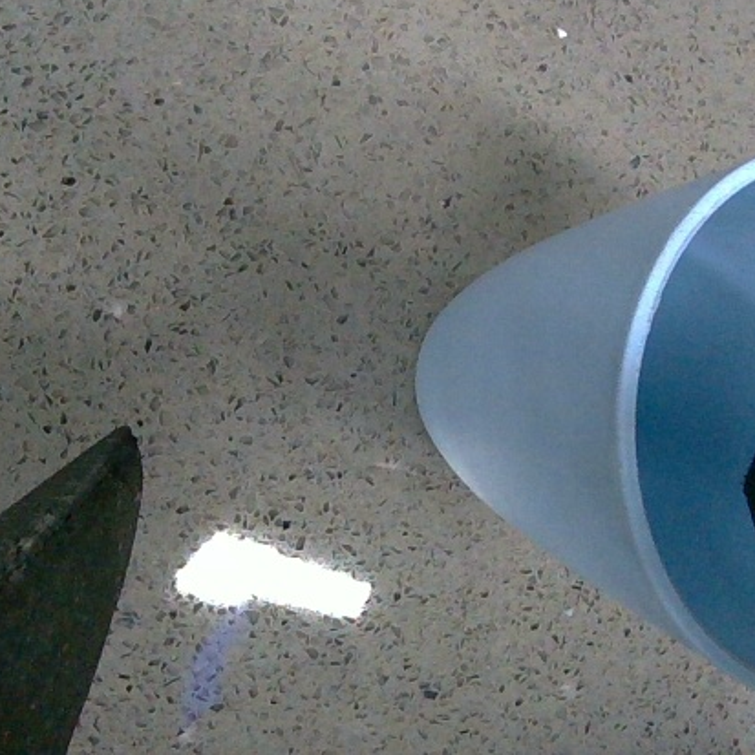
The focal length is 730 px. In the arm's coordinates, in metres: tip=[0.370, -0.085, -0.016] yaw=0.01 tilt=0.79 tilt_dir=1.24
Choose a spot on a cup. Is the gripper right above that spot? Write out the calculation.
Cup: pixel (576, 408)
Spot straight below the gripper: (302, 465)
Gap right in the image ≈ 0.013 m
Gap up in the image ≈ 0.007 m
Image right, in the arm's axes = (cos(yaw), sin(yaw)) = (cos(0.01), sin(0.01)) = (1.000, 0.010)
Image up, in the arm's axes = (-sin(yaw), cos(yaw)) = (-0.010, 1.000)
Move = gap right × image right + gap up × image up = 0.013 × (1.000, 0.010) + 0.007 × (-0.010, 1.000) = (0.013, 0.007) m
Target = tip + move = (0.370, -0.085) + (0.013, 0.007) = (0.383, -0.078) m
Length of the move = √(0.013² + 0.007²) = 0.015 m
Lined up (within 0.02 m)? 0.015 < 0.02, so yes
